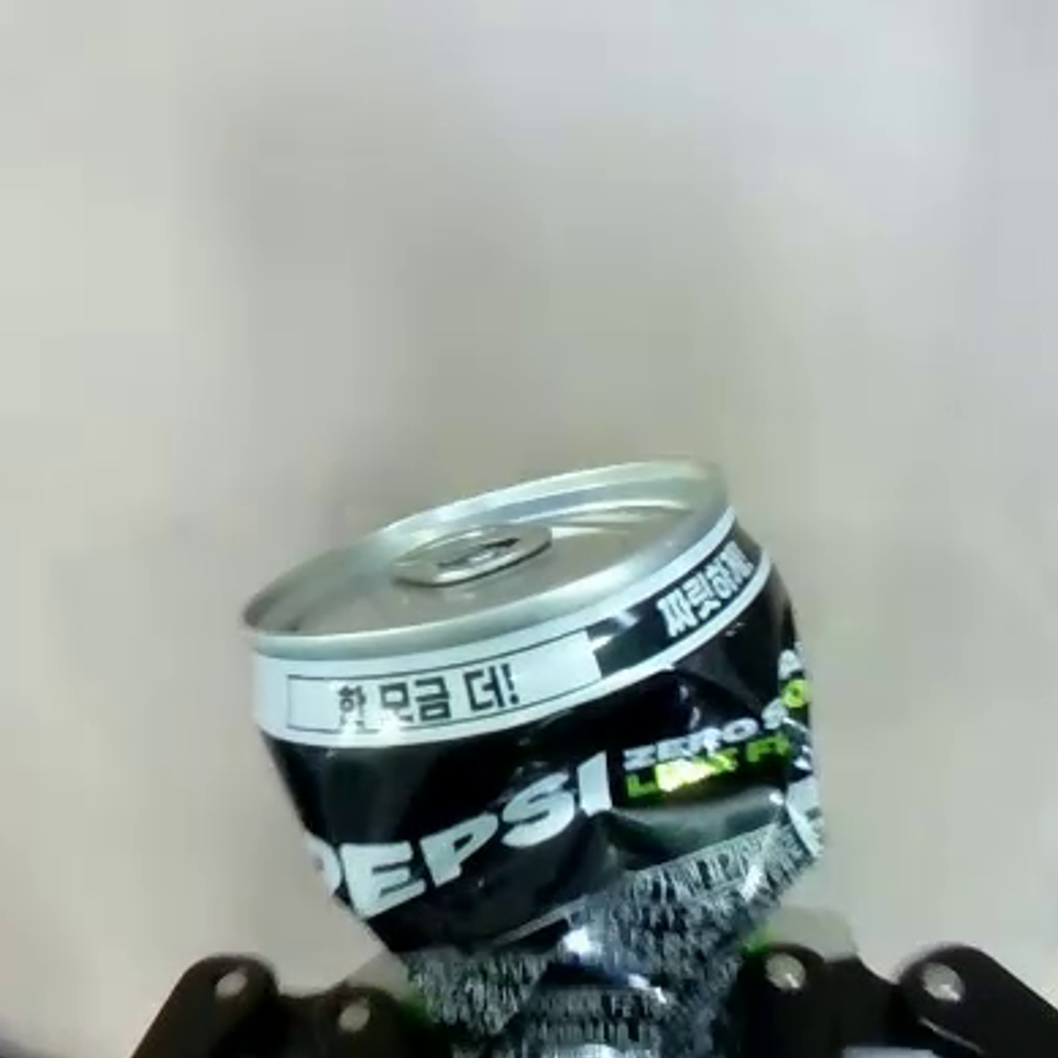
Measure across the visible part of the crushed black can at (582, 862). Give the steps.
Physical size ≈ 5.4 cm
Edge pixels: (385, 945), (814, 767)
Size in pixels = sqrt((814 - 385)^2 + (945 - 767)^2) = 464 px
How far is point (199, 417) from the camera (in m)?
0.163
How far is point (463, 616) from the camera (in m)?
0.100
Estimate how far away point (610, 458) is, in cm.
16.0
